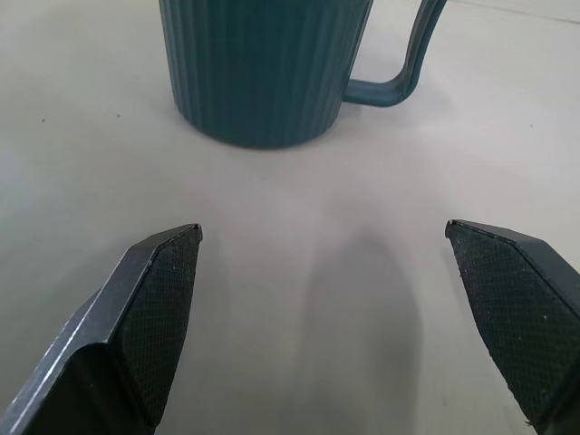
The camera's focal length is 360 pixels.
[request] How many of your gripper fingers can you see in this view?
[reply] I can see two of my gripper fingers.
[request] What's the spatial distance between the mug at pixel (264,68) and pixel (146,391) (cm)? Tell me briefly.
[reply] It comes to 9.6 centimetres.
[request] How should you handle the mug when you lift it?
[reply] Grip it firmly and keep it upright.
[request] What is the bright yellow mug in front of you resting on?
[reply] The mug is actually dark teal, not yellow, and it's resting on a whitish surface.
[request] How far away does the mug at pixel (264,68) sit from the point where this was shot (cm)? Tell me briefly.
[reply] 11.4 centimetres from the camera.
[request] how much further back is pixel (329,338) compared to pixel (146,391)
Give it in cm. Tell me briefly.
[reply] Depth difference is 3.5 centimetres.
